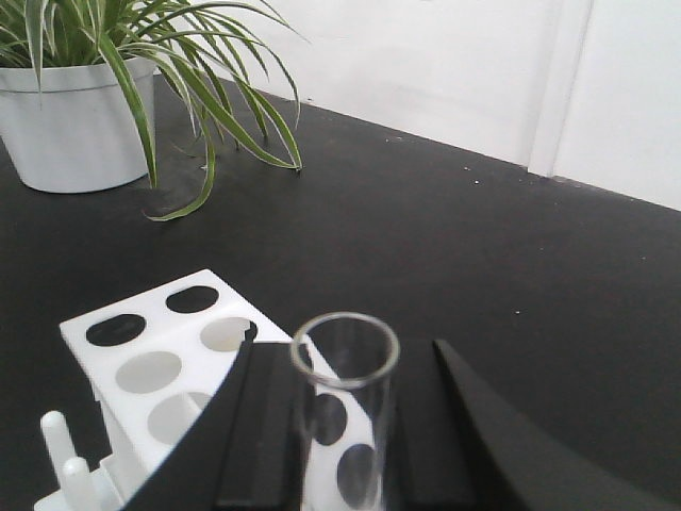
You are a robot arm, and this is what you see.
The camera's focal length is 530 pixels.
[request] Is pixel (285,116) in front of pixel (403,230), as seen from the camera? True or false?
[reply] False
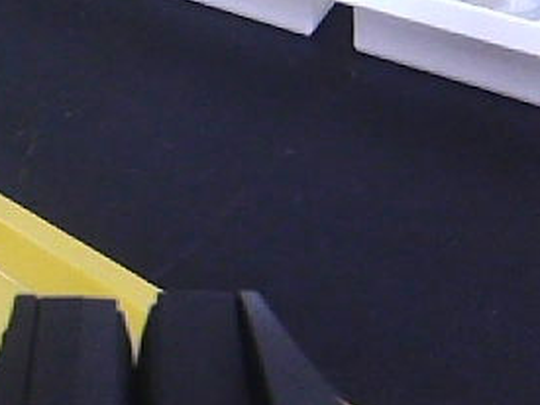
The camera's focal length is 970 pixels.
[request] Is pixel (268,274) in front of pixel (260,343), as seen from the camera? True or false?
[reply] False
